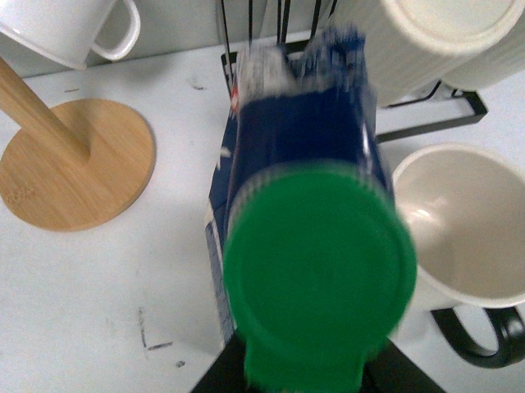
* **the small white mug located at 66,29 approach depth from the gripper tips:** 0.120 m
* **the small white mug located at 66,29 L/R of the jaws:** left
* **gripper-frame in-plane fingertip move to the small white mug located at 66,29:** left by 0.114 m, then up by 0.062 m
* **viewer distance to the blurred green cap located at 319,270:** 0.055 m
